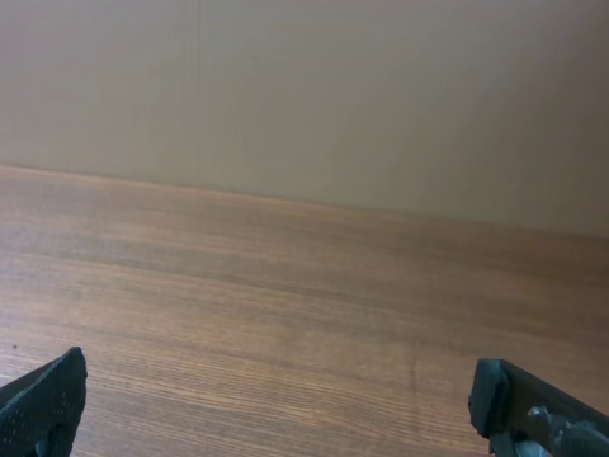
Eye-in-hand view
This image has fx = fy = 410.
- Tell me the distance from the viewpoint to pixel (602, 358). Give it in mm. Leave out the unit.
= 383
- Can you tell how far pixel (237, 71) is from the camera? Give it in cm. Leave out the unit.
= 57
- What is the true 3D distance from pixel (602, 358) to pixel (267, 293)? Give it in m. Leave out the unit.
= 0.31
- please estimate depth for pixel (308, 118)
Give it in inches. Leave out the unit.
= 23
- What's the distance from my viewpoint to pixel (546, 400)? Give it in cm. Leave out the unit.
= 8
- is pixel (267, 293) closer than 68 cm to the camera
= Yes
